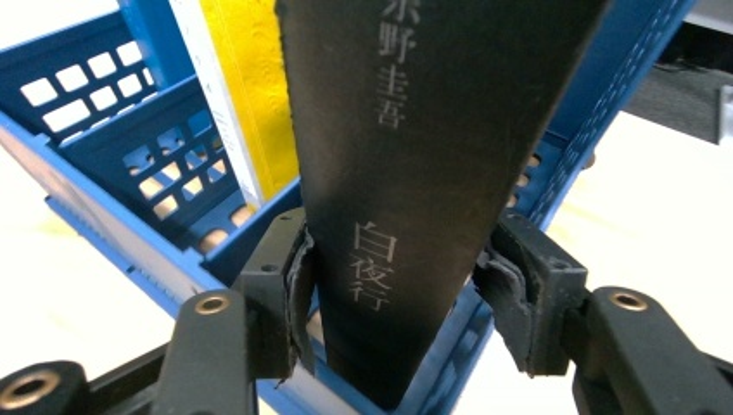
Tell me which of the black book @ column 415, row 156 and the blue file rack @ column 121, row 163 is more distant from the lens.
The blue file rack.
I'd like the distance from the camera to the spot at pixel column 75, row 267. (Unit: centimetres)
About 20.5 cm.
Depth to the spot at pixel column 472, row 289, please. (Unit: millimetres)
About 205 mm.
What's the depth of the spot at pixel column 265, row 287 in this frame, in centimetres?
About 7.0 cm.
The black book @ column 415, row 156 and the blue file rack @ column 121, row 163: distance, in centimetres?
About 16.1 cm.
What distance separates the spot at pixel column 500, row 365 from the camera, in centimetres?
About 18.9 cm.
